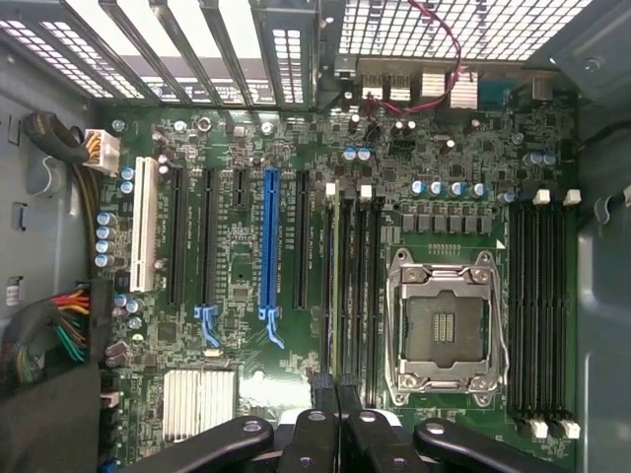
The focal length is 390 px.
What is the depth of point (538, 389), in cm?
25.4
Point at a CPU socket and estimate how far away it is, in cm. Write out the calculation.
Location: (446, 347)
Edge pixels: (445, 392), (447, 264)
Apparent span = √((447 - 445)² + (392 - 264)²) = 128 px
Actual span ≈ 8.4 cm
Distance from the camera = focal length · actual span / apparent span = 390 · 8.4 / 128 = 25.6 cm
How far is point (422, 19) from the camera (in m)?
0.191
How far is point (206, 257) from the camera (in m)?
0.252
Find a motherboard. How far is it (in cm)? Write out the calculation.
Location: (286, 248)
Edge pixels: (113, 281), (574, 281)
Apparent span = 574 - 113 = 461 px
Actual span ≈ 30.7 cm
Distance from the camera = focal length · actual span / apparent span = 390 · 30.7 / 461 = 26.0 cm
